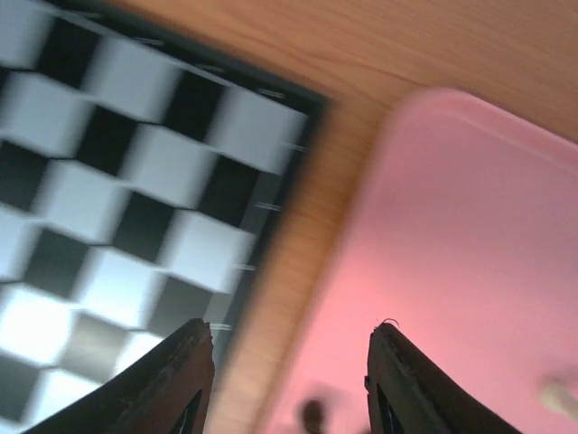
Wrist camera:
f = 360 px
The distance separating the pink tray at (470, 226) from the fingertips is 14.3 cm.
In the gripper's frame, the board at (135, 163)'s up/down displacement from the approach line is 2.1 cm up.
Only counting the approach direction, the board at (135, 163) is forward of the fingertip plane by 9.1 cm.
